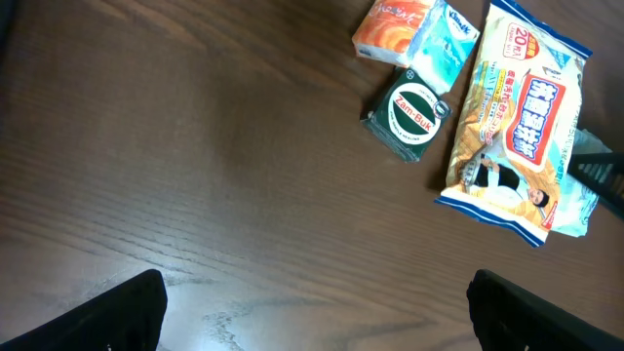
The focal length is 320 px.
Q: Still short of the packet at <514, 139> after the jaws advance 10cm straight ahead?
A: yes
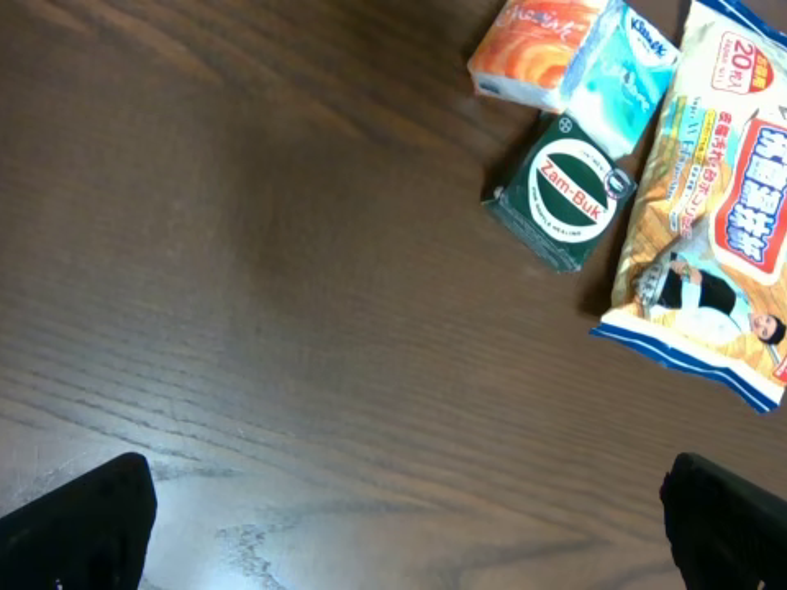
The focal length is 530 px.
Q: Still short of the packet at <740, 182> after the jaws advance 30cm straight ahead?
A: no
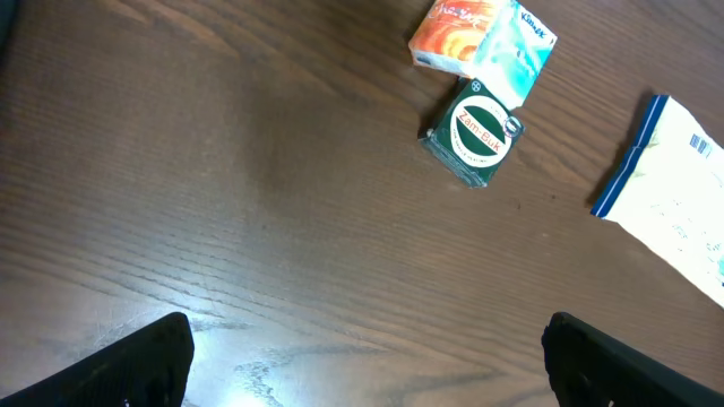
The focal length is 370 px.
Q: Still short of the packet at <662, 198> after the jaws advance 40cm straight ahead?
A: no
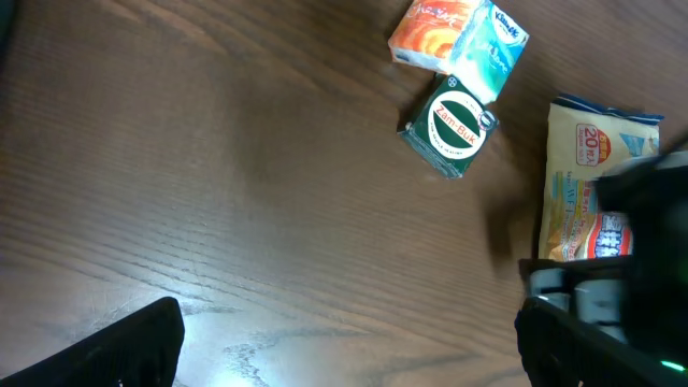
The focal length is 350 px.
Q: Still short of the packet at <447, 130> after the jaws advance 40cm straight ahead?
A: no
